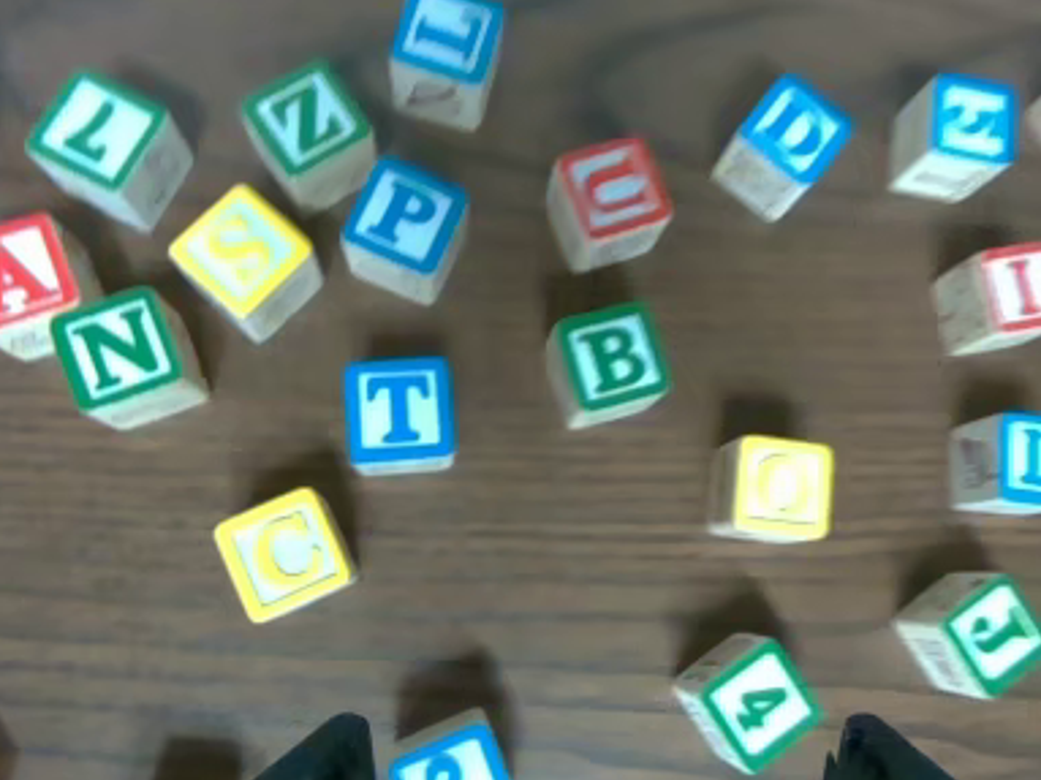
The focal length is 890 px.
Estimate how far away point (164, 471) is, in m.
0.273
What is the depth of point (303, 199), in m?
0.278
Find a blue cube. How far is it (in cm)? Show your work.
Position in the image: (400, 400)
Endpoints: (396, 359), (404, 470)
Span in the image = √((404 − 396)² + (470 − 359)²) = 111 px
Physical span ≈ 3.3 cm
Distance from the camera = focal length × physical span / span in the image = 890 × 3.3 / 111 = 26.5 cm
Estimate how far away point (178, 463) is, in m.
0.274
